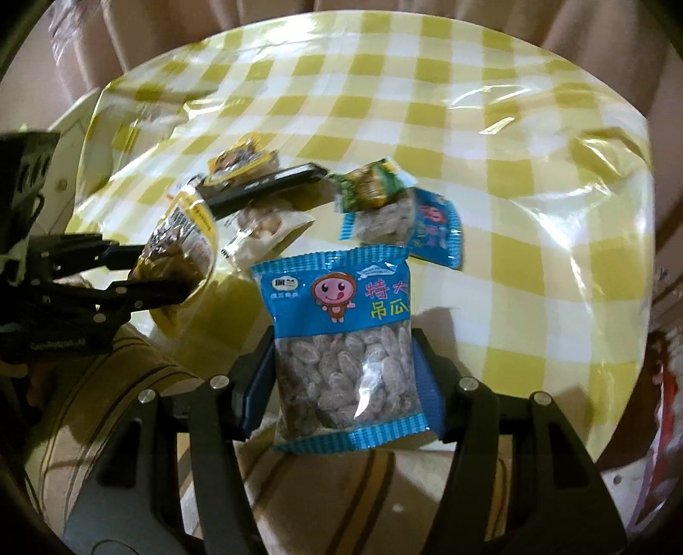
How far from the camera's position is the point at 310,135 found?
32.1 cm

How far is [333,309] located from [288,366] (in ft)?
0.097

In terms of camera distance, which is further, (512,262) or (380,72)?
(380,72)

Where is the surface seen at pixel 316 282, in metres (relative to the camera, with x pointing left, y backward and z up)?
(0.012, -0.112, -0.007)

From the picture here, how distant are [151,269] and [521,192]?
1.120 ft

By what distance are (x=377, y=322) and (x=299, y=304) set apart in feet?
0.107

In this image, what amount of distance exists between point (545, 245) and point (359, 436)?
0.238m

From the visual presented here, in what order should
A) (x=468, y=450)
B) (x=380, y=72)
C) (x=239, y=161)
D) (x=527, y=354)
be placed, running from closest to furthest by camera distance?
(x=468, y=450)
(x=527, y=354)
(x=239, y=161)
(x=380, y=72)

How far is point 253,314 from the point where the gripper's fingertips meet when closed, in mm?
91

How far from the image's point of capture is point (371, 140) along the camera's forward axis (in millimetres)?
303

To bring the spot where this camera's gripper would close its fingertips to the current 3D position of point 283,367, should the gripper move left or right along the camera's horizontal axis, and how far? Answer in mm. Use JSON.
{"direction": "left", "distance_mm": 25}

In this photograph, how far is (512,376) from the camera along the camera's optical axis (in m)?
0.148

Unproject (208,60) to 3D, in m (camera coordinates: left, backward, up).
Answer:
(0.313, -0.402, 0.471)

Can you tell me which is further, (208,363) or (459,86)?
(459,86)

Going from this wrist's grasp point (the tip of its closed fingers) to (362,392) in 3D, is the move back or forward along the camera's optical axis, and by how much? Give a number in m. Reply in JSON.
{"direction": "back", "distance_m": 0.039}

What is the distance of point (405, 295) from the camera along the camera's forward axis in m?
0.112

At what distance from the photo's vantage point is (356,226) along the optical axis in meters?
0.198

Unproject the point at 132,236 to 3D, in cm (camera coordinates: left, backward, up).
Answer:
(26.8, -25.0, 3.8)

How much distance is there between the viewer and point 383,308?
4.22 inches

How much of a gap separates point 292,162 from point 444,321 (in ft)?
0.779

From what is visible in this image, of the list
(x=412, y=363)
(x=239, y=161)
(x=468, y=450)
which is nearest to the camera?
(x=468, y=450)

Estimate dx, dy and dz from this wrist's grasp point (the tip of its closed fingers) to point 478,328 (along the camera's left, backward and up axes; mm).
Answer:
(-96, -42, -9)

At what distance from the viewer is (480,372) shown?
6.04 inches

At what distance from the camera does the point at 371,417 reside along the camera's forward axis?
0.087 meters

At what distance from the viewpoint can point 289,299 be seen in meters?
0.108

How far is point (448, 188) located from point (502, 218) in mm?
64

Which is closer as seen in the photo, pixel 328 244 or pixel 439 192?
pixel 328 244
